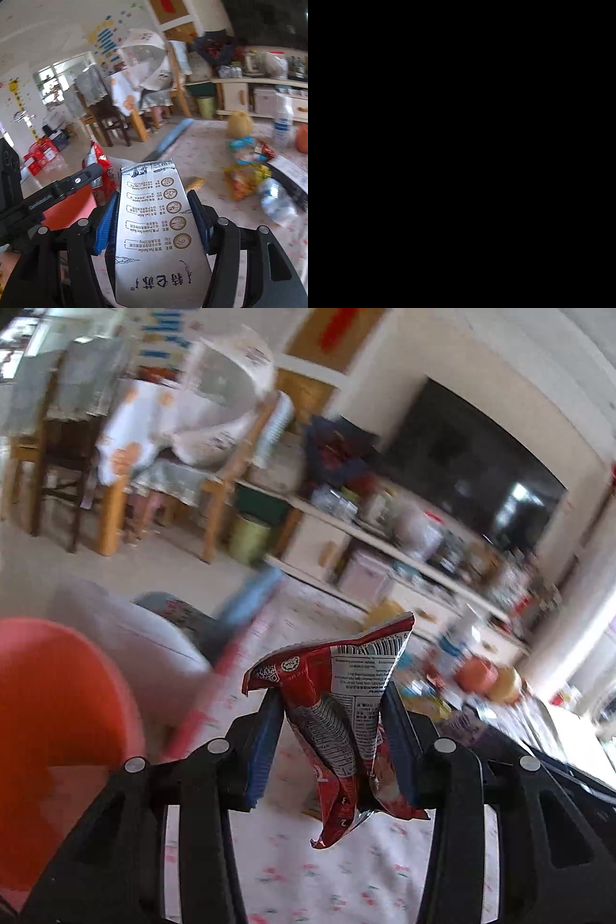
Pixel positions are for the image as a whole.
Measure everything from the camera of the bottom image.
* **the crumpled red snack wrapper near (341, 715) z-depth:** 10.6 centimeters
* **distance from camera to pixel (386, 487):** 148.8 centimeters
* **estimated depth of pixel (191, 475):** 113.3 centimeters
